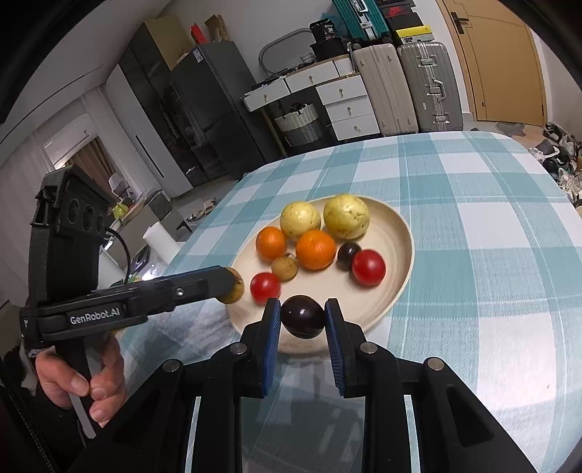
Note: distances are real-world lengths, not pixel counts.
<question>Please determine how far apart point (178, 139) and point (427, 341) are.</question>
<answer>118.8 inches.</answer>
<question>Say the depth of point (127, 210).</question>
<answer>43.0 inches.</answer>
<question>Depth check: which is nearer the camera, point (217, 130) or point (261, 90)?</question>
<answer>Point (261, 90).</answer>
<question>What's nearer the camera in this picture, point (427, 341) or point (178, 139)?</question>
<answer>Point (427, 341).</answer>
